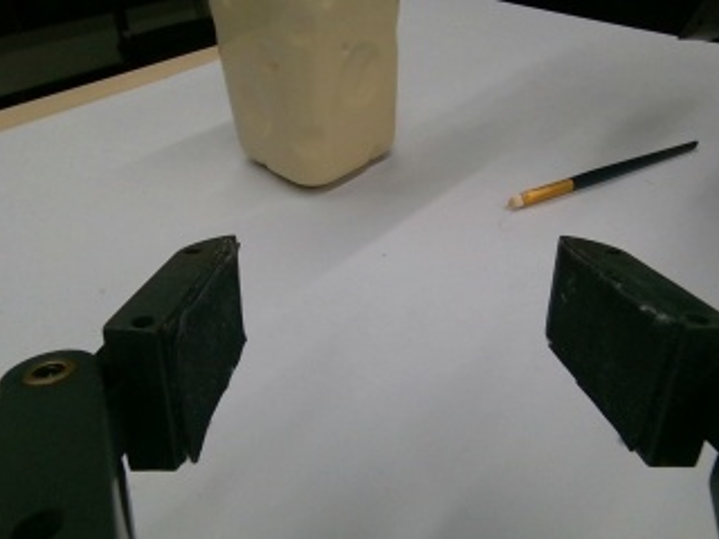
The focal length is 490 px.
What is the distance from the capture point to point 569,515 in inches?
6.11

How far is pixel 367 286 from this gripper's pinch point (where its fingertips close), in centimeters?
12.4

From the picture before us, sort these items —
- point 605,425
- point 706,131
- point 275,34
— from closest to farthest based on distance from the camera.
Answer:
1. point 605,425
2. point 275,34
3. point 706,131

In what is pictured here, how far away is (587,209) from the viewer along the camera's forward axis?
0.275 metres

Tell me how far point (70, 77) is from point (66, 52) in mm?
74

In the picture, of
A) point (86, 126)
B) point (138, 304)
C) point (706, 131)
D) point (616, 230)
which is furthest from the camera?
point (86, 126)

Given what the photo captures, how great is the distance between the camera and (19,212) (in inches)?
11.50

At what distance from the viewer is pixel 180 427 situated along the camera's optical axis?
0.075 m

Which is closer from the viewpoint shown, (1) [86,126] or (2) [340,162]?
(2) [340,162]

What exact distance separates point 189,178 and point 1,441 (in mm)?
274

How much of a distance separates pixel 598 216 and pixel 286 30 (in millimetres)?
192

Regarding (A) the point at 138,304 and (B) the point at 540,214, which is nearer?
(A) the point at 138,304

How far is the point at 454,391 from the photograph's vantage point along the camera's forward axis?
7.50 inches

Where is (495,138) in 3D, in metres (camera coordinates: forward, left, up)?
(0.338, -0.095, 0.092)

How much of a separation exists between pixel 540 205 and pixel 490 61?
0.225 metres

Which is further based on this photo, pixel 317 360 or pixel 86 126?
pixel 86 126

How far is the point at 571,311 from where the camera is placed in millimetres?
96

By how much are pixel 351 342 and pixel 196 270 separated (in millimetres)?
129

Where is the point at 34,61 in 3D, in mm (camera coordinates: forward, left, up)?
(1417, 941, 603)

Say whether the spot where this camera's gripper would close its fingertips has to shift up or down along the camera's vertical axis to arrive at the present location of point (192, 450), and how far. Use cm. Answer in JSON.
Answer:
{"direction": "down", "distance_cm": 2.7}

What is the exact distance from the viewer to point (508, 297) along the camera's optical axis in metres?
0.226

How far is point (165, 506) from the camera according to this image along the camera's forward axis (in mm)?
162

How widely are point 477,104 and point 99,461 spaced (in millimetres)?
377

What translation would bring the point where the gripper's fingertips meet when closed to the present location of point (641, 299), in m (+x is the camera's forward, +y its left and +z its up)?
(-0.034, -0.034, -0.003)

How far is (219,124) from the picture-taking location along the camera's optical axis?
1.204 ft

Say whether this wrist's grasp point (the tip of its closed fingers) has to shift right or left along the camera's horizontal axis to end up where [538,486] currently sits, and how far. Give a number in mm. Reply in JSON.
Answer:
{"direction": "right", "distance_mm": 49}

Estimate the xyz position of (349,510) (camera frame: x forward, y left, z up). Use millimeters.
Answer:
(159, 3, -79)
